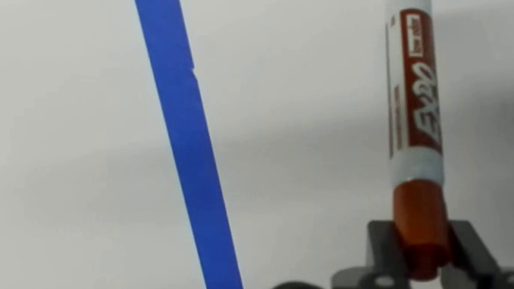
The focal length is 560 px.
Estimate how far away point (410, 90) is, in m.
0.187
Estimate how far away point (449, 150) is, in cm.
30.2
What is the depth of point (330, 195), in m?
0.318
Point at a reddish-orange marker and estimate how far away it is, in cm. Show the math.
Position in the image: (412, 112)
Endpoints: (390, 132), (440, 128)
Span in pixels = sqrt((440 - 390)^2 + (132 - 128)^2) = 50 px
True span ≈ 1.6 cm
Distance from the camera = focal length * true span / span in pixels = 560 * 1.6 / 50 = 17.9 cm
